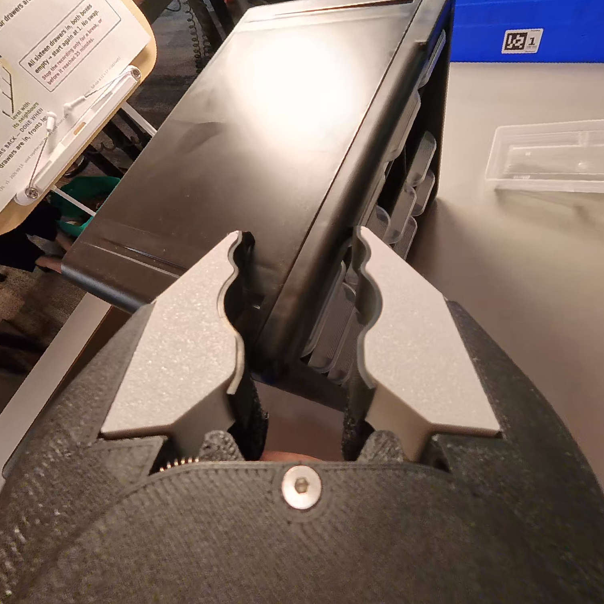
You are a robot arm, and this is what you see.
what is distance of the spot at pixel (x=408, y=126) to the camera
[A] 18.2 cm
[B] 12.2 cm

[A]

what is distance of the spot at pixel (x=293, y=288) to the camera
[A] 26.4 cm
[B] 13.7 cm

[B]

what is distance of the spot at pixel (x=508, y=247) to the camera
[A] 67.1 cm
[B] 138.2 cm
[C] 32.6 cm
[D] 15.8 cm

[C]

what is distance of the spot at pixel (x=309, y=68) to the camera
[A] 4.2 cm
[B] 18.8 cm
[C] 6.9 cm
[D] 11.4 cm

[B]

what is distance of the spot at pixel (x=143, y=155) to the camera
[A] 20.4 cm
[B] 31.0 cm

[A]

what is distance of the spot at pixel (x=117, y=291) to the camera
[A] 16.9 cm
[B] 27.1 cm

[A]

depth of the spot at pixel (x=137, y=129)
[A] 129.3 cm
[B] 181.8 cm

[B]

